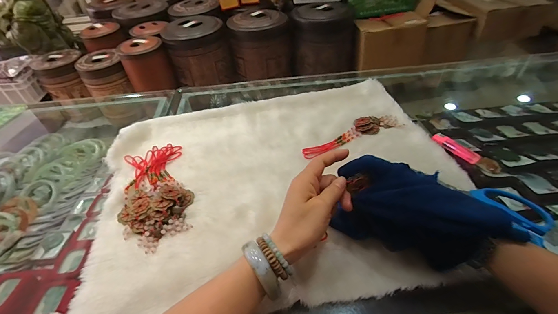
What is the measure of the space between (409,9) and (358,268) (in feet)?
6.203

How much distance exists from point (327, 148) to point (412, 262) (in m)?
0.229

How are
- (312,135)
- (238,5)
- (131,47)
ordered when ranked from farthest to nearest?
1. (238,5)
2. (131,47)
3. (312,135)

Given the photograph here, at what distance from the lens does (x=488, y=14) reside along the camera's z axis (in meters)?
1.742

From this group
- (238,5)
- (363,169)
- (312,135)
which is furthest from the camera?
(238,5)

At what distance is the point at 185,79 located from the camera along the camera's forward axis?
5.790ft

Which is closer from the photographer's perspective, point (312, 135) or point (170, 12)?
point (312, 135)

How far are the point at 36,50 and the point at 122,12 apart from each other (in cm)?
62.5

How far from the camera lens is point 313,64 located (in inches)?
70.58

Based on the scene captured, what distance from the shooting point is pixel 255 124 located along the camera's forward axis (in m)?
0.561

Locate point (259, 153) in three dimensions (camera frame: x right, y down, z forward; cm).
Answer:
(-3.5, -0.5, 49.8)

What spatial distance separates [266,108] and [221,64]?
1374mm

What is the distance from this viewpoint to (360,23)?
172.3 centimetres

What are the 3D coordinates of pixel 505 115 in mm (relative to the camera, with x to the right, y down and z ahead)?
(604, -110, 742)

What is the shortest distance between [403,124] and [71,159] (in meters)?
0.742

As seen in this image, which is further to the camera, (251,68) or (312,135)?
(251,68)

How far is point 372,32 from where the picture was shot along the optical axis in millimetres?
1599

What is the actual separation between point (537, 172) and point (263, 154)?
57.9 centimetres

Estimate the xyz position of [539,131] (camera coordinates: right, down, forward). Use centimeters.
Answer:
(65.1, -6.4, 69.8)

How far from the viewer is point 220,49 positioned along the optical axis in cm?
173.3

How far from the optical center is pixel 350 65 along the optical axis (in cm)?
182.6

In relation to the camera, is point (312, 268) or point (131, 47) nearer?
point (312, 268)

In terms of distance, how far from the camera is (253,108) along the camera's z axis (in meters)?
0.599
